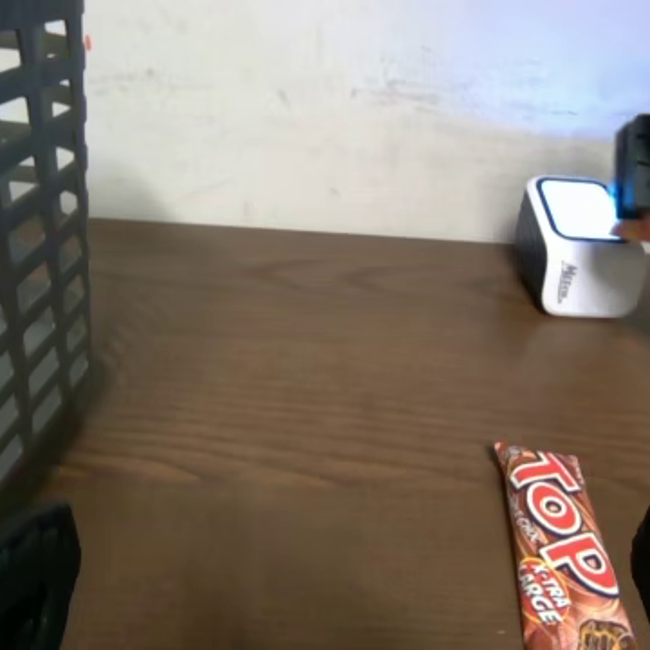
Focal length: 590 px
In this picture, the candy bar near (575, 620) is left of the gripper or right?
(a) right (b) left
(a) right
Along the tool's pointing axis, how far past the tip is the candy bar near (575, 620)?
(a) 267mm (b) 60mm (c) 162mm (d) 98mm
(d) 98mm
What is the vertical displacement of the candy bar near (575, 620) from the gripper axis in the gripper's own frame?
(a) down: 151mm (b) up: 151mm
(a) down: 151mm
